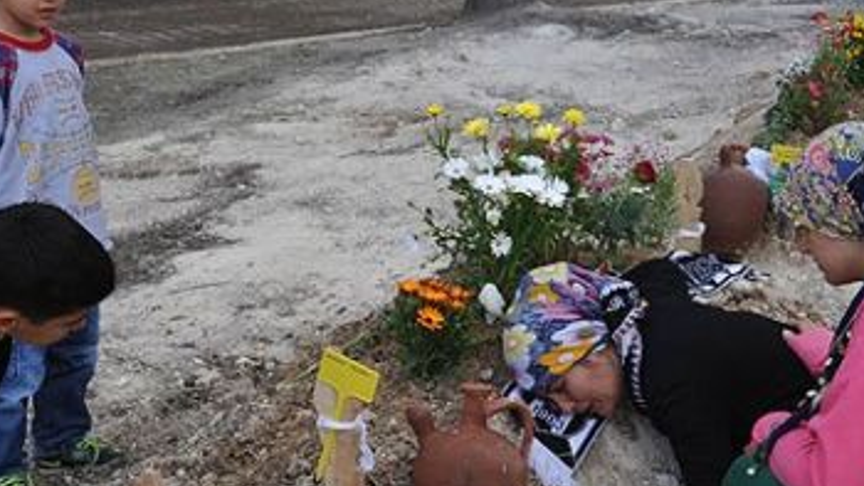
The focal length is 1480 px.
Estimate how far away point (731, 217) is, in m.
5.238
